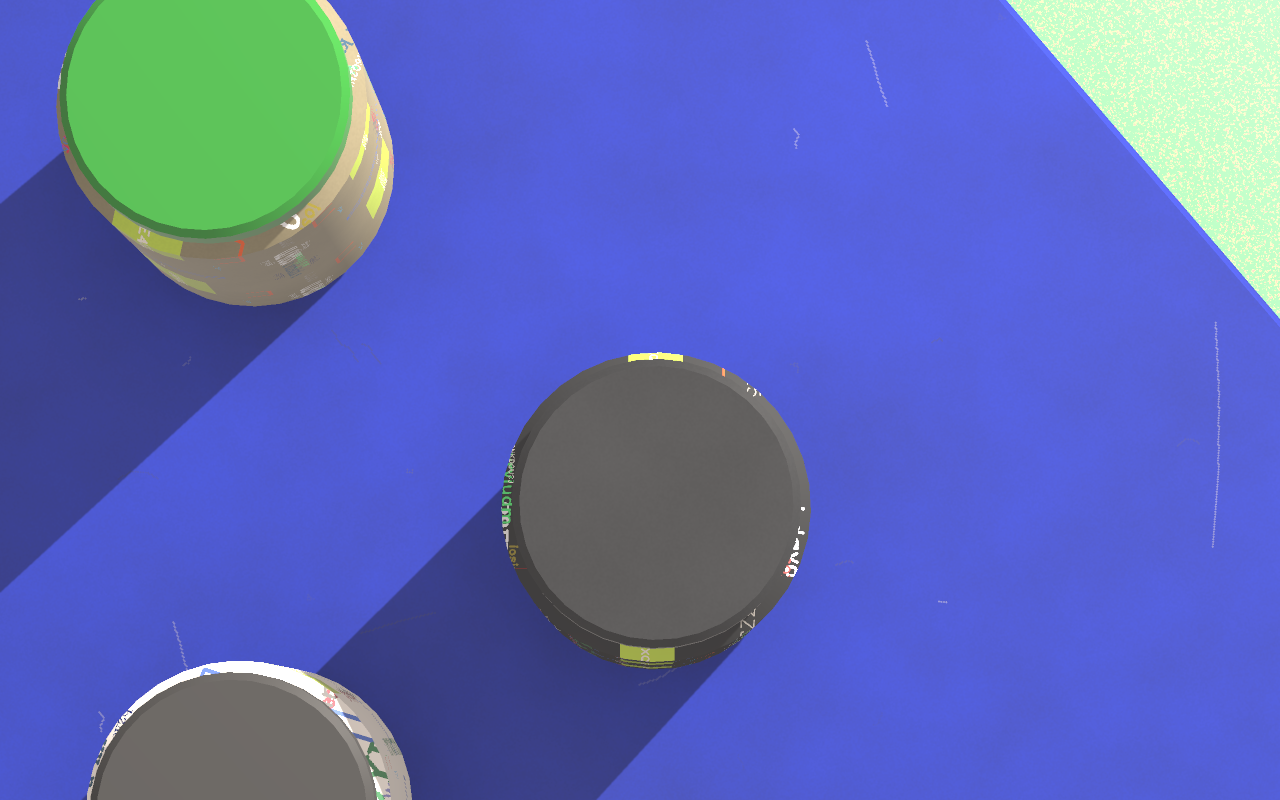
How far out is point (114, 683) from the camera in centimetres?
124.6

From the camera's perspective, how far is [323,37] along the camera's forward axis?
1.109 meters

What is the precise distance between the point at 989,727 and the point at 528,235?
0.192 metres

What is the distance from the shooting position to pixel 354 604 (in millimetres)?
1248

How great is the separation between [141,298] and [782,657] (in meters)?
0.210

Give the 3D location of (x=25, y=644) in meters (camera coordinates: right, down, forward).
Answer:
(-0.175, 0.069, 1.247)

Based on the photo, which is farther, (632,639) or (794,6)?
(794,6)

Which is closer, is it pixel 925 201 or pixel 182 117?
pixel 182 117

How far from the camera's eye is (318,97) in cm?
110.8

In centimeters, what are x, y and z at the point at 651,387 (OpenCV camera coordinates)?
(0.3, -0.3, 110.1)

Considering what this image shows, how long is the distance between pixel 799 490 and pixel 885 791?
6.69 inches

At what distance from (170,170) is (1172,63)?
1.135m

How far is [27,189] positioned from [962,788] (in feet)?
1.040

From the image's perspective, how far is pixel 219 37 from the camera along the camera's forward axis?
3.639 feet

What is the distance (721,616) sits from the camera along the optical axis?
1097 millimetres

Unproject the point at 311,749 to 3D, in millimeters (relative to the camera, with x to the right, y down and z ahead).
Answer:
(-84, 89, 1118)

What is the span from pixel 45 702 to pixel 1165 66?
3.443 feet

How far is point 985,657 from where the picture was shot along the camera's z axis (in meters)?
1.246

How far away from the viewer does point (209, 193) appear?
1.106 metres

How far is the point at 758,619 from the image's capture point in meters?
1.116
